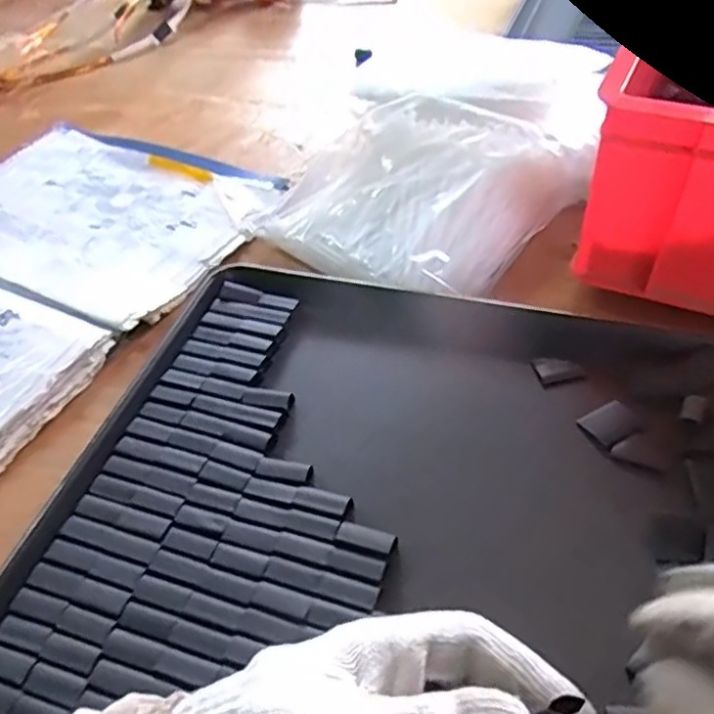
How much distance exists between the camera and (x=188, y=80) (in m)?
0.849

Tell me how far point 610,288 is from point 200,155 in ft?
1.442

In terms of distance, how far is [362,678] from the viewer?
240mm

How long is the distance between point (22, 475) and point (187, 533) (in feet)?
0.455

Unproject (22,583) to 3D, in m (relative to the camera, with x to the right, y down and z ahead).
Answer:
(-0.185, 0.125, 0.375)

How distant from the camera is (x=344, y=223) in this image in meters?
0.555

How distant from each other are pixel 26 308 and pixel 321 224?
0.245 metres

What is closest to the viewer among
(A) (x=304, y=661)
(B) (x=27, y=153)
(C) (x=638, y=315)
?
(A) (x=304, y=661)

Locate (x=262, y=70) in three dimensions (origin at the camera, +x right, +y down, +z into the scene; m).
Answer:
(-0.118, -0.358, 0.850)

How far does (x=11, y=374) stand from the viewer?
48.4 centimetres

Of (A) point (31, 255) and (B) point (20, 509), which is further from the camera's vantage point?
(A) point (31, 255)

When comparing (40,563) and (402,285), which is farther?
(402,285)

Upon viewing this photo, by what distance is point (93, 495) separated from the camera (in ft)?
1.351

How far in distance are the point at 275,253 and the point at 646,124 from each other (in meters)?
0.309

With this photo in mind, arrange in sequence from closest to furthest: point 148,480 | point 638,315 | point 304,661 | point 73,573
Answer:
point 304,661
point 73,573
point 148,480
point 638,315

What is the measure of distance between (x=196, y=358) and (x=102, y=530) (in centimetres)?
14.0

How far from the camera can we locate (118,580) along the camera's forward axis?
1.215 feet

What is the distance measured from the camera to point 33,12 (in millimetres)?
1129

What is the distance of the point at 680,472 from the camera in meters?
0.395

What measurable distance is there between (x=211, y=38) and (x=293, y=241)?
1.713 feet

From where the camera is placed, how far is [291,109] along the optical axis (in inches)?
31.46

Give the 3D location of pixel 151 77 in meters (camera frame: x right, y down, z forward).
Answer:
(-0.259, -0.351, 0.853)

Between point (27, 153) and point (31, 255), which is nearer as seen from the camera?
point (31, 255)
